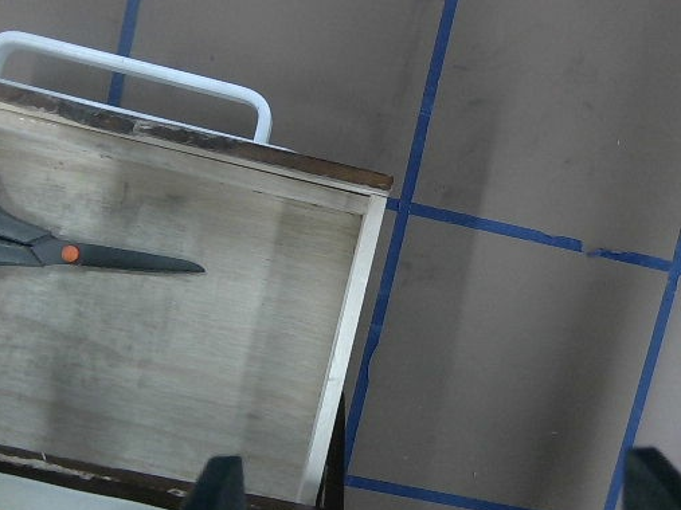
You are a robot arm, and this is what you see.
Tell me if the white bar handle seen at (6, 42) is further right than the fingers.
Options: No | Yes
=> No
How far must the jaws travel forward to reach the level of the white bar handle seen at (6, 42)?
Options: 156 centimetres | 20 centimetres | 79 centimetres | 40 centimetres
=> 20 centimetres
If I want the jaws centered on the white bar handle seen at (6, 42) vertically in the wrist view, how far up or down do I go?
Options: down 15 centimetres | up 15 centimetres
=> up 15 centimetres
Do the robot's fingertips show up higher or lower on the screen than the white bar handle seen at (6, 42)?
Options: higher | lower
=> lower
